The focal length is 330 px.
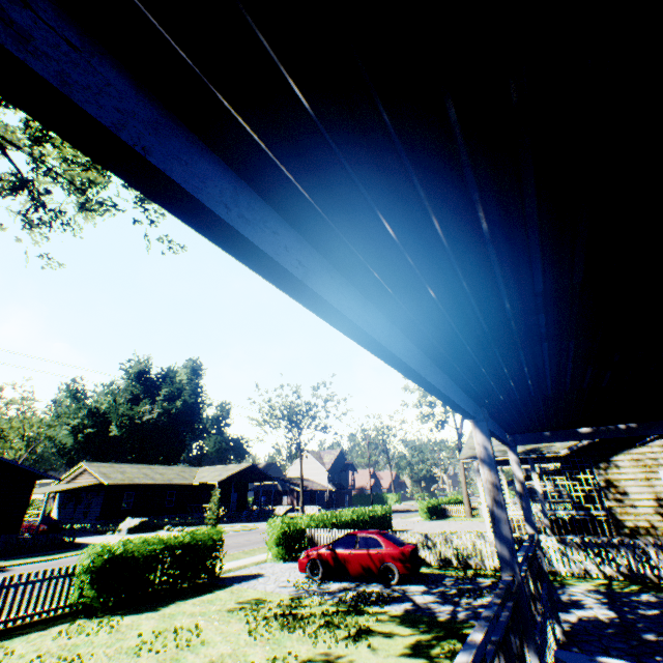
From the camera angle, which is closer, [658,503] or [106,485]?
[658,503]

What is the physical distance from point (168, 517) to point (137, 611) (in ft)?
111

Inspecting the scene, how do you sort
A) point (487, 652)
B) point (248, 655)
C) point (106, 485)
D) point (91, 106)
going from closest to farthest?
point (91, 106) → point (487, 652) → point (248, 655) → point (106, 485)

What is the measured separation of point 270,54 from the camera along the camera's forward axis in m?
1.09

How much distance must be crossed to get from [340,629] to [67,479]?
4404 centimetres

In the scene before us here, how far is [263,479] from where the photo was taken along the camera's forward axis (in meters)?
45.7

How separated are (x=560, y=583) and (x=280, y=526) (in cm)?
1195

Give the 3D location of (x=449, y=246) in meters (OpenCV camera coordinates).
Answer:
(0.71, -0.51, 1.99)

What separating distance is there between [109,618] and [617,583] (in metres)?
16.5

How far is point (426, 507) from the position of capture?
117 feet

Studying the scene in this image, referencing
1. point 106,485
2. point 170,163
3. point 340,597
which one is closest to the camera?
point 170,163

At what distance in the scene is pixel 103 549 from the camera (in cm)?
1038

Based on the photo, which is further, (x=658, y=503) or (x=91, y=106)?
(x=658, y=503)

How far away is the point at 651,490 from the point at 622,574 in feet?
12.6

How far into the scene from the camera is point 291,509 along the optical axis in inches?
1959

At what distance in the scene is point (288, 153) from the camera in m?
1.42

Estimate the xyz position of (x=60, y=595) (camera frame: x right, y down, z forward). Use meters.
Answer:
(-8.20, 7.98, 10.03)

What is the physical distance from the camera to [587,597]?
1024cm

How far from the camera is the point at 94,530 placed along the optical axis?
32250mm

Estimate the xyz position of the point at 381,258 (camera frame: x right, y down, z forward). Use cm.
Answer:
(32, -46, 208)

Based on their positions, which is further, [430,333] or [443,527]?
[443,527]

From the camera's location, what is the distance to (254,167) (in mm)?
1473

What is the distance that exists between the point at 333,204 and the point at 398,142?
0.43 metres
